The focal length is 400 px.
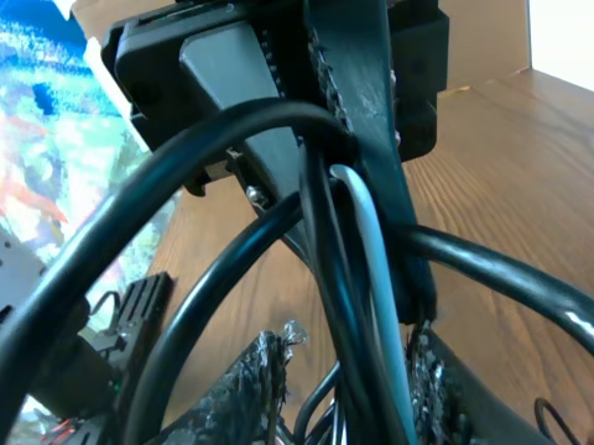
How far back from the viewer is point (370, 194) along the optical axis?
0.274 ft

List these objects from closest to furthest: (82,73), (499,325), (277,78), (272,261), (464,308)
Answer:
(277,78) → (499,325) → (464,308) → (272,261) → (82,73)

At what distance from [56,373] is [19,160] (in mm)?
694

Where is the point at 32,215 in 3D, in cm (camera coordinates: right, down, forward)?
(-60.1, -1.6, 97.0)

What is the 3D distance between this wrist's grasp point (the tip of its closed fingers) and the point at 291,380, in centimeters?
31.9

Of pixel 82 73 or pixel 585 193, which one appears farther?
pixel 82 73

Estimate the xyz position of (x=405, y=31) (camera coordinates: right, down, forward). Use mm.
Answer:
(33, -59, 120)

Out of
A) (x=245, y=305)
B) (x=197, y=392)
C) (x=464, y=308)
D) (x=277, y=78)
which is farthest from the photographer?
(x=245, y=305)

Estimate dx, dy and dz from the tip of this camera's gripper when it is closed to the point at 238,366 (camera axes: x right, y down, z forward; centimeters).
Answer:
(-1.9, -0.8, -1.9)

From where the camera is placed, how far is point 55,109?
859mm

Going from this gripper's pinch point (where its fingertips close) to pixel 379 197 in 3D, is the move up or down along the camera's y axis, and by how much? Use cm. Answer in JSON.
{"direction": "up", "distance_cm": 4.0}

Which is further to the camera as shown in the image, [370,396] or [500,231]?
[500,231]

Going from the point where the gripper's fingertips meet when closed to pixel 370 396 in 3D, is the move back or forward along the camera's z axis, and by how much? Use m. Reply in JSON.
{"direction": "back", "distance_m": 0.023}

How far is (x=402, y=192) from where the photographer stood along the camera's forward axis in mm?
82

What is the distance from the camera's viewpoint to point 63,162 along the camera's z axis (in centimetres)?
91.6

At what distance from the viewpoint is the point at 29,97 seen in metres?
0.847

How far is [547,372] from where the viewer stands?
0.980 ft

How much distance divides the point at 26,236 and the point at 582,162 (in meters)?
1.126

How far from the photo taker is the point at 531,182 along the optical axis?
0.496 metres

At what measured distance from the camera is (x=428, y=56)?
126mm

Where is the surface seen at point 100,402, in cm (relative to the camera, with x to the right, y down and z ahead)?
(-19.5, 18.0, 41.9)

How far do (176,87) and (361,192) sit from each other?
0.063m

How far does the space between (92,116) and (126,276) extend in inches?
15.74

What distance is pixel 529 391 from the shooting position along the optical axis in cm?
29.3

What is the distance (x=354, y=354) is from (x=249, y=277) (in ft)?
1.617

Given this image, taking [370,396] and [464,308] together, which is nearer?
[370,396]

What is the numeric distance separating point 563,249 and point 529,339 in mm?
122
